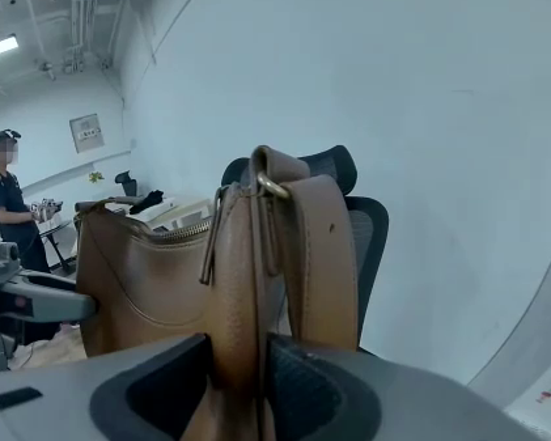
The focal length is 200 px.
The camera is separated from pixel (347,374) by 6 cm.
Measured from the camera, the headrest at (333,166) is 48 cm away.
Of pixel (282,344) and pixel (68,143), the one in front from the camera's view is pixel (282,344).
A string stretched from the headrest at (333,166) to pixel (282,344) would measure 46 cm.
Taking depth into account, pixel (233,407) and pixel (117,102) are 377 cm apart.
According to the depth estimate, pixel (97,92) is 199 cm from the camera.
